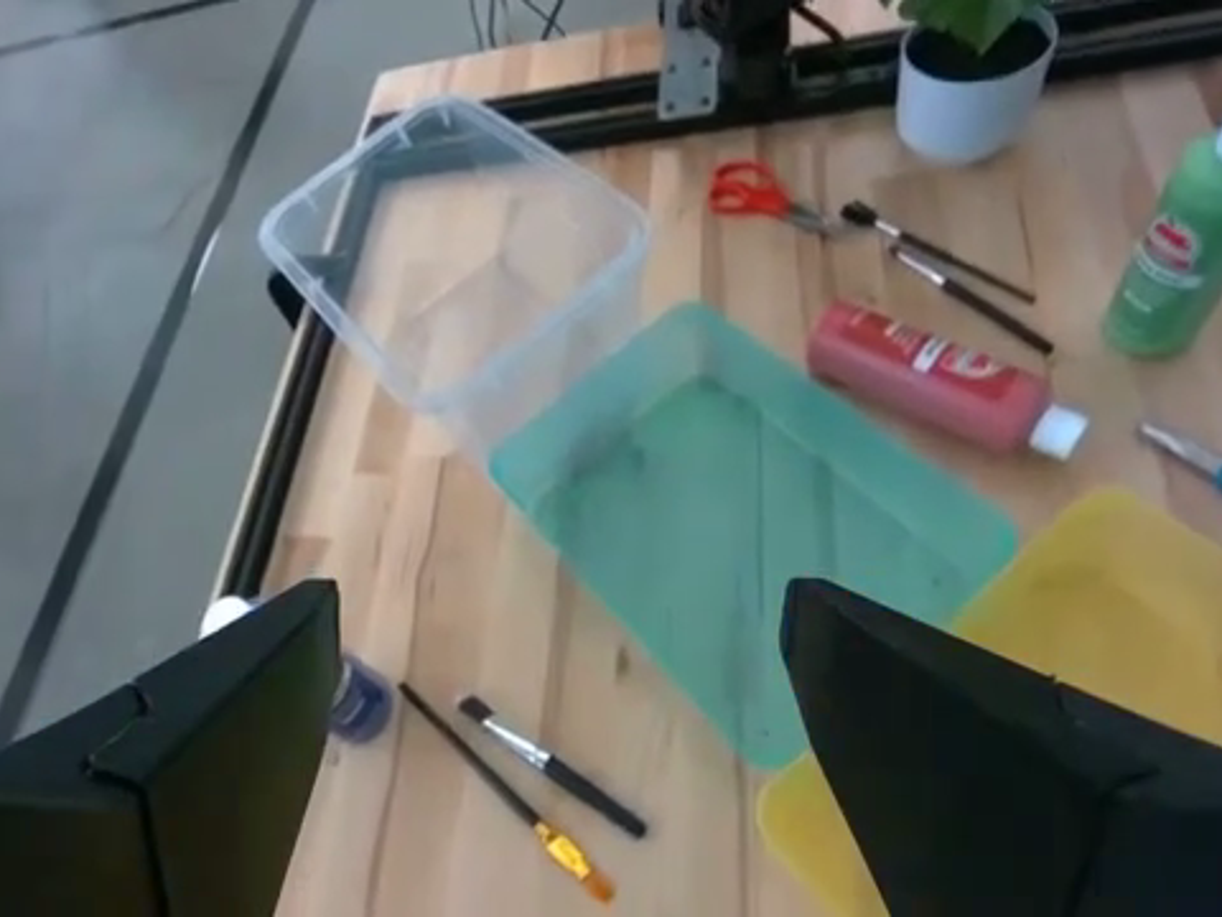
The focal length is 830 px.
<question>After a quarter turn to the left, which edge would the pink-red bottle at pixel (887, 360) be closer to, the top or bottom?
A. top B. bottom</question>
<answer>A</answer>
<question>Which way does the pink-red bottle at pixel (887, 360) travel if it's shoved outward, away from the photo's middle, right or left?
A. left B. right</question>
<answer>B</answer>
